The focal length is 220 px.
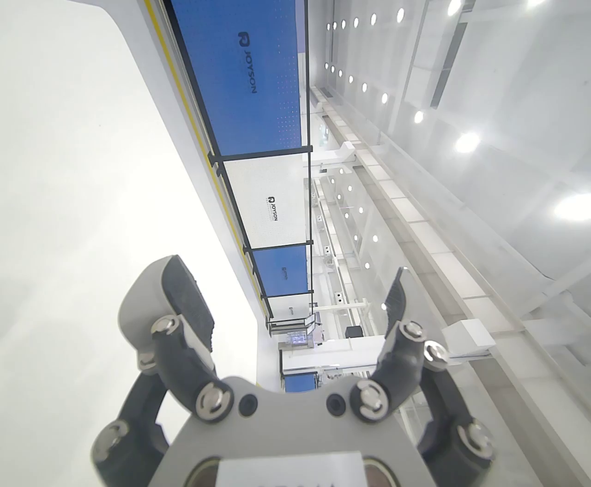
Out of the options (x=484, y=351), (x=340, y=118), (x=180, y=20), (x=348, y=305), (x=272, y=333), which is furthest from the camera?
(x=340, y=118)

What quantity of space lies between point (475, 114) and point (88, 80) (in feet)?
12.711

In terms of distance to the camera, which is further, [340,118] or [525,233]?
[340,118]

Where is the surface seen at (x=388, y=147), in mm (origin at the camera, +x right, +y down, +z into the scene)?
(2087, -2295, 4461)

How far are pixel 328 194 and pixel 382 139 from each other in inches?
84.73

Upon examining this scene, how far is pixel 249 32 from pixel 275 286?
260.7 cm

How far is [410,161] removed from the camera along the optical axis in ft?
12.645

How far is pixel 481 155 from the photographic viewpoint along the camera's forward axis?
8.523 ft

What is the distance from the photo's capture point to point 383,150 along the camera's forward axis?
15.132 ft

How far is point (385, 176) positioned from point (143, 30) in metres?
4.371

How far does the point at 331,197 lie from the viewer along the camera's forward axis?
6437 millimetres

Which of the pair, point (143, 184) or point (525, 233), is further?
point (525, 233)

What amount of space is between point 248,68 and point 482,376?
422.8cm

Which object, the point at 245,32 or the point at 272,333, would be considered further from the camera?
the point at 272,333

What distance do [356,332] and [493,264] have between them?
2.431 m

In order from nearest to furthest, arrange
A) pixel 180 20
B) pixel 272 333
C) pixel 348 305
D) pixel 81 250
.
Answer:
pixel 81 250
pixel 180 20
pixel 272 333
pixel 348 305

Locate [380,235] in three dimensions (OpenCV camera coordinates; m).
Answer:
(1.942, -0.436, 4.575)

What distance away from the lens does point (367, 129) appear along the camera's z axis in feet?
16.743

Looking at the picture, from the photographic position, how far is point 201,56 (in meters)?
1.697

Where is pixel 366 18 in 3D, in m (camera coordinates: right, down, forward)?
(1.728, -5.391, 4.554)

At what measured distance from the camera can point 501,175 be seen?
2.396 meters

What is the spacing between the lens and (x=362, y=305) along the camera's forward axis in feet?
15.327

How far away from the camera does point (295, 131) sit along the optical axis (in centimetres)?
216.9
